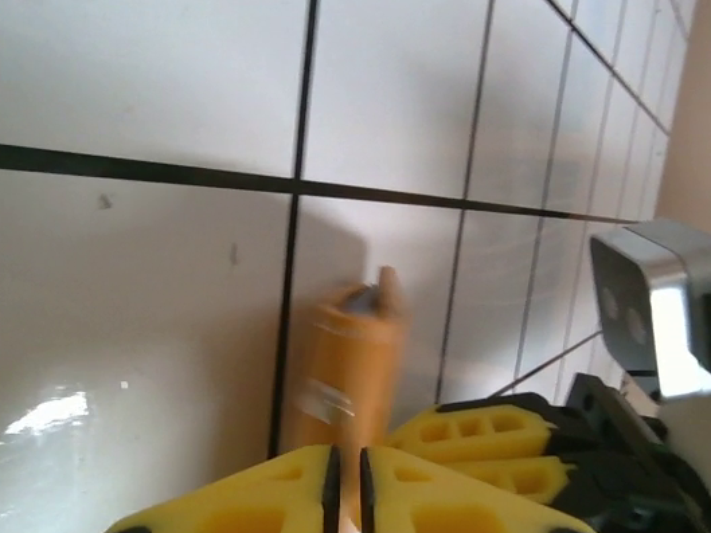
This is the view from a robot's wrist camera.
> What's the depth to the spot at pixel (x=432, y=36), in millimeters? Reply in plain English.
The spot at pixel (x=432, y=36) is at a depth of 179 mm.
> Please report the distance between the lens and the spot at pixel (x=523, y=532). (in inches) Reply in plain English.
The z-distance from the camera to the spot at pixel (x=523, y=532) is 2.4 in.
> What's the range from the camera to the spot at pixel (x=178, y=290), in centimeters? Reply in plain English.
The spot at pixel (x=178, y=290) sits 11.5 cm from the camera.
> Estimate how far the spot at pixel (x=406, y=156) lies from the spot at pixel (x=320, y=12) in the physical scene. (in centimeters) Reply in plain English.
The direct distance between the spot at pixel (x=320, y=12) and the spot at pixel (x=406, y=156) works out to 5.7 cm.
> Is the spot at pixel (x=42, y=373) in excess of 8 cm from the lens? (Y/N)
Y.
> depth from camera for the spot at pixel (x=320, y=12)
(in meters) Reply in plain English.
The z-distance from the camera to the spot at pixel (x=320, y=12) is 0.136 m.
